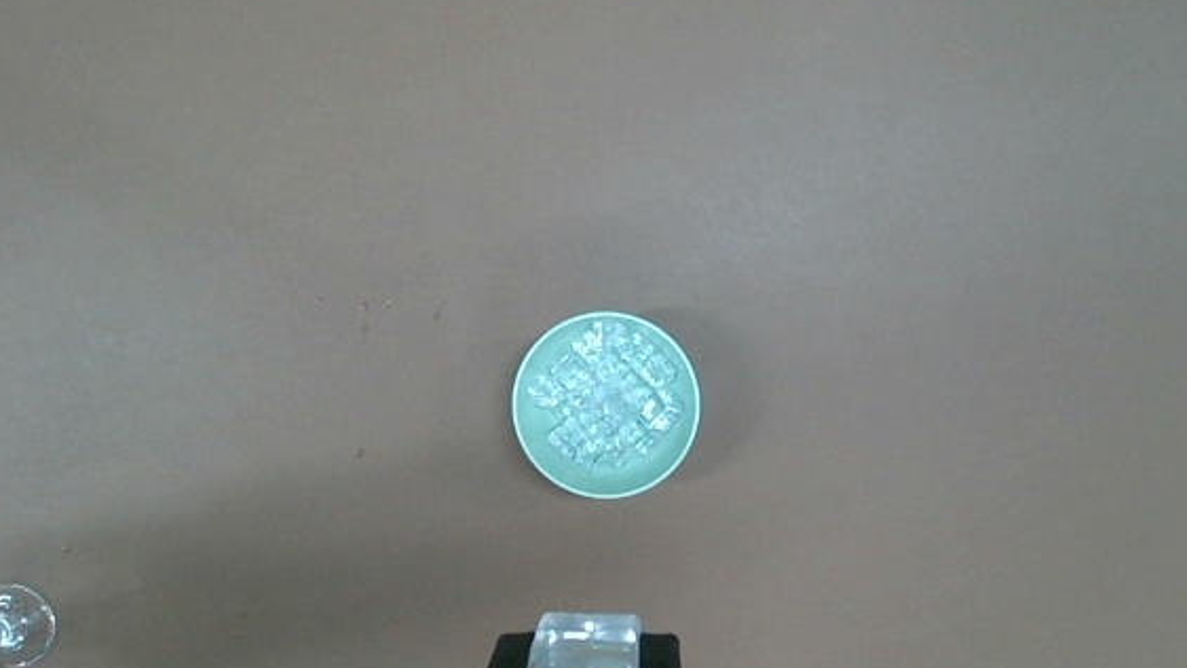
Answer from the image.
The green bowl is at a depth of 605 millimeters.
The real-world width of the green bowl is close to 135 millimeters.
